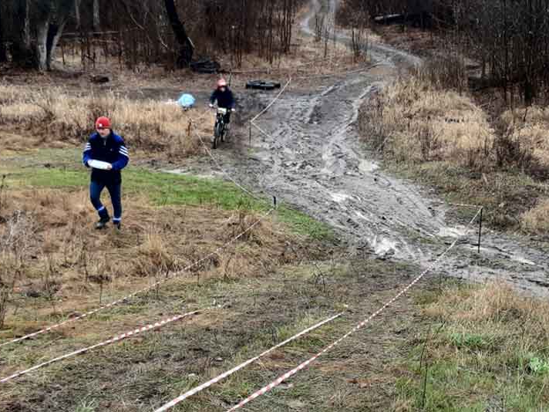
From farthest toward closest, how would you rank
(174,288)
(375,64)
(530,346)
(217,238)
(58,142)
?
1. (375,64)
2. (58,142)
3. (217,238)
4. (174,288)
5. (530,346)

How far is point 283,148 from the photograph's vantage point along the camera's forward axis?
53.1ft

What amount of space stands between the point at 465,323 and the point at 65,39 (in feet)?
99.7

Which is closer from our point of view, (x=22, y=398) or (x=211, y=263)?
(x=22, y=398)

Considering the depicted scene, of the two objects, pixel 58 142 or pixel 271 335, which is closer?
pixel 271 335

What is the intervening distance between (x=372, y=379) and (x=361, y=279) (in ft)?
11.0

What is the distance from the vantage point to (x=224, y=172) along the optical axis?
13.7 meters

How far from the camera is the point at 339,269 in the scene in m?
8.64

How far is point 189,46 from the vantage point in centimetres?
2677

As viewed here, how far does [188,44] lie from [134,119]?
1118 cm

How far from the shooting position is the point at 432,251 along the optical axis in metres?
9.70

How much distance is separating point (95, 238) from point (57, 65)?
20.7 m

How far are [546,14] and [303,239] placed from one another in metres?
12.2

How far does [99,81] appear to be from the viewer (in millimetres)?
24427

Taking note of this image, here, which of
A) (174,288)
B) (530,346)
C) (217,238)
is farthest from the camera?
(217,238)

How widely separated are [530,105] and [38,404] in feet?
54.7

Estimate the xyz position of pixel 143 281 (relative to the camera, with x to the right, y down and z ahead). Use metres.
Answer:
(-1.60, 0.93, 7.54)

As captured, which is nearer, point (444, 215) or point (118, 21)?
point (444, 215)

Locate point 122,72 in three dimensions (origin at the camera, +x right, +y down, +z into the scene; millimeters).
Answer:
(-6473, -5686, 26210)

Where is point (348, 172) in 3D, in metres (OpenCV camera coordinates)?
(1.68, -0.76, 14.05)

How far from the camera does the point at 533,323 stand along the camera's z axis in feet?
20.2

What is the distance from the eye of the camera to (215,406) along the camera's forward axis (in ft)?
14.5

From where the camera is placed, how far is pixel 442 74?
823 inches
